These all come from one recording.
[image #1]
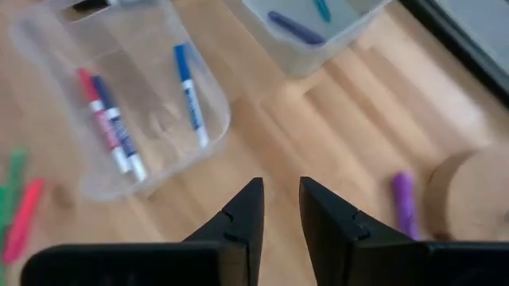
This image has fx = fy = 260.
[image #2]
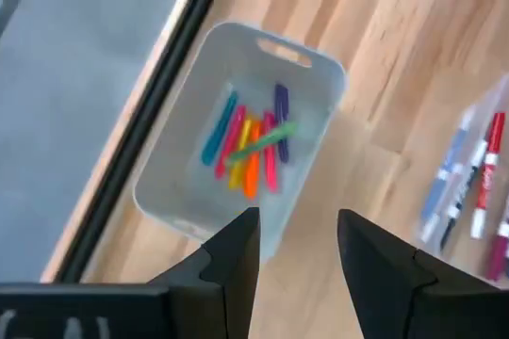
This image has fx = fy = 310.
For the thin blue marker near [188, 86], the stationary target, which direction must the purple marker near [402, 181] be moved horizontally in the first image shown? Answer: left
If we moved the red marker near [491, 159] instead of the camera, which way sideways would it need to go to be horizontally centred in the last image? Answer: left
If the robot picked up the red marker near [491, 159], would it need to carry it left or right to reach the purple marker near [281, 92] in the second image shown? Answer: left
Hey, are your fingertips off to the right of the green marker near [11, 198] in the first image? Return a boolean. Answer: true
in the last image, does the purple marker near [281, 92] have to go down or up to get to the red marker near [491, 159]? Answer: down
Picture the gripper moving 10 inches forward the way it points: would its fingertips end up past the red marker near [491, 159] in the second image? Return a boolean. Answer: true
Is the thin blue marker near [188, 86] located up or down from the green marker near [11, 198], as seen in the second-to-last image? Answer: up
